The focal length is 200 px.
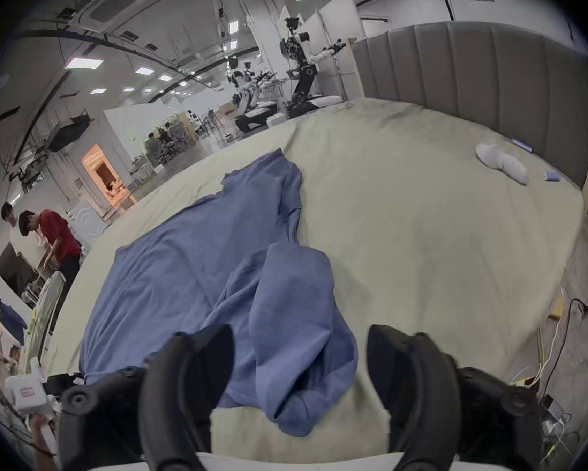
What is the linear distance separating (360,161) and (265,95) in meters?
4.307

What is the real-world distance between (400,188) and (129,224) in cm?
99.4

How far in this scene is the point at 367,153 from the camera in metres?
0.393

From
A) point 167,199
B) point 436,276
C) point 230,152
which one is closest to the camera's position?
point 436,276

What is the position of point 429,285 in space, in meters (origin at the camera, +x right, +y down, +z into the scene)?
(0.135, 0.049, 0.163)

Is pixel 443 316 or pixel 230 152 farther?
pixel 230 152

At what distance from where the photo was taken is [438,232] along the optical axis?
7.91 inches

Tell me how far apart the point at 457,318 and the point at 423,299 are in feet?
0.131

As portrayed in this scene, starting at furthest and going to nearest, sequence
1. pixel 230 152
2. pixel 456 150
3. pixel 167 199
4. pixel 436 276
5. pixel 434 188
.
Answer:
pixel 230 152
pixel 167 199
pixel 456 150
pixel 434 188
pixel 436 276

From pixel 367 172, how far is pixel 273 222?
196 millimetres

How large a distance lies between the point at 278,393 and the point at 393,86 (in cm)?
105.7

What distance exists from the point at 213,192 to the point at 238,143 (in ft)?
1.750

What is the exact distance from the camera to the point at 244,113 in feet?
11.101

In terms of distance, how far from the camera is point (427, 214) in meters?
0.226

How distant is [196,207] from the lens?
0.469 m

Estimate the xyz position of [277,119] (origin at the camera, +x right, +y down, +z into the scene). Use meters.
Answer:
(-0.282, -1.933, 2.962)

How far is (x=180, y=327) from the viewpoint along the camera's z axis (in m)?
0.223

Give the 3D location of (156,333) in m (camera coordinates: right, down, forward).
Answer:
(-0.206, 0.144, 0.226)

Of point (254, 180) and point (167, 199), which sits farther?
point (167, 199)

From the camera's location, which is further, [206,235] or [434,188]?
[206,235]

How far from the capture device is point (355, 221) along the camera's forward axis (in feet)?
0.858

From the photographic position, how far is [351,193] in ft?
1.008

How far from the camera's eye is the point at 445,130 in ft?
1.276
